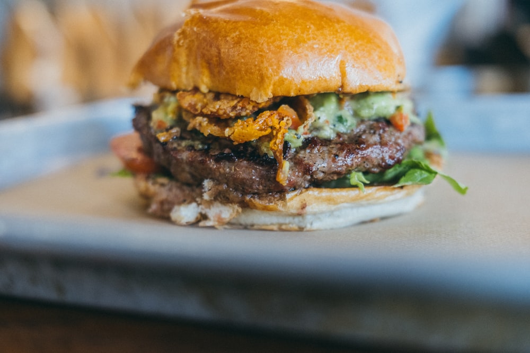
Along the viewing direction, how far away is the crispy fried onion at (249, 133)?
21.4 cm.
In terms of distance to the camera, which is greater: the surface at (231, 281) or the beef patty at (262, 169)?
The beef patty at (262, 169).
